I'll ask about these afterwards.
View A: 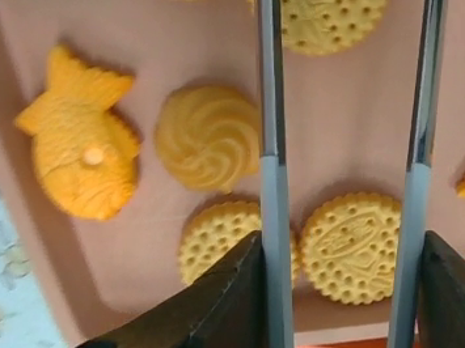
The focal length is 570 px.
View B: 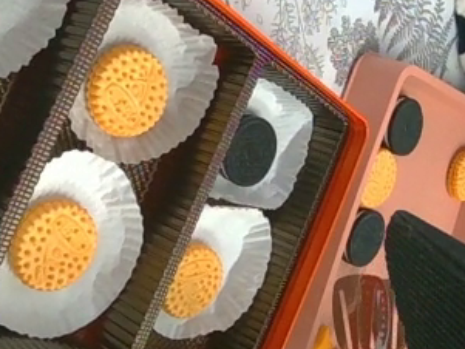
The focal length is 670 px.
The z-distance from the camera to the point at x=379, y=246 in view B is 0.549m.
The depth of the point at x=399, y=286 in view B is 0.142m.
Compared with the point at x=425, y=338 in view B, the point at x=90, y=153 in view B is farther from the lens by 0.210m.
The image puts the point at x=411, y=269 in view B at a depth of 0.134m.
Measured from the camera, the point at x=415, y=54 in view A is 0.200m away.
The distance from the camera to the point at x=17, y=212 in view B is 0.286m.
